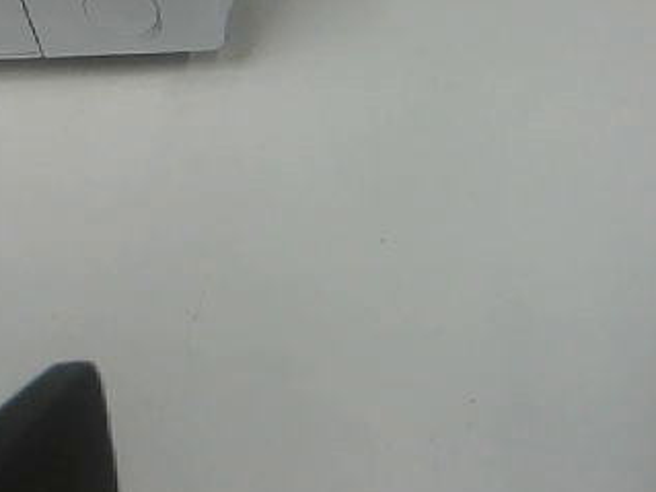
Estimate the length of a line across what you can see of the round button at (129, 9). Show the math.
True size ~ 3.4 cm
Edge pixels: (85, 9), (157, 9)
Size in pixels = 157 - 85 = 72 px
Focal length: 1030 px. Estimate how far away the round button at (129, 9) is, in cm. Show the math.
Depth = focal length * true size / size in pixels = 1030 * 3.4 / 72 = 48.6 cm
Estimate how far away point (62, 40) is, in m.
0.511
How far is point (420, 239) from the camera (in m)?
0.446
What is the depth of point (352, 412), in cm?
39.2
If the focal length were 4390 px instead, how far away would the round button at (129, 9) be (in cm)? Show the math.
Depth = focal length * true size / size in pixels = 4390 * 3.4 / 72 = 207.3 cm
